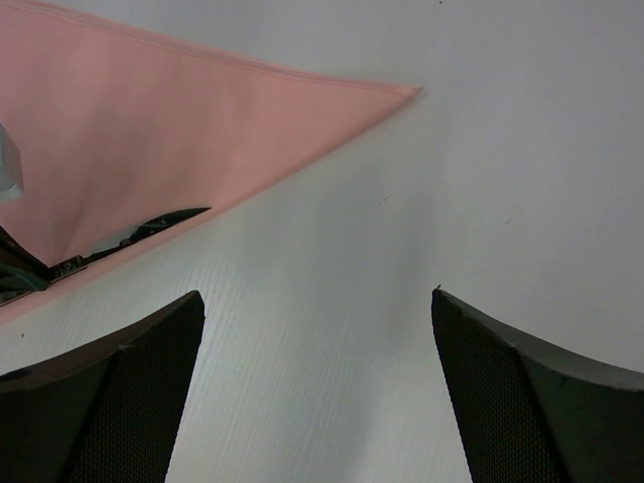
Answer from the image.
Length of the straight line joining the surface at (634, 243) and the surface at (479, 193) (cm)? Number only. 13.3
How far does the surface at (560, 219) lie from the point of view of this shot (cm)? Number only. 33.5
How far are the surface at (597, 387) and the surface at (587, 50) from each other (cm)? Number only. 40.9
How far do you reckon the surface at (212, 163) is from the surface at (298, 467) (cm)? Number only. 26.9
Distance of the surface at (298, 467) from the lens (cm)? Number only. 31.6
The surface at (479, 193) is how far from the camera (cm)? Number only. 34.3
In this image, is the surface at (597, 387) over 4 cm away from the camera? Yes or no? Yes.
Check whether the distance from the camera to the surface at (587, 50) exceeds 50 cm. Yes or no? No.
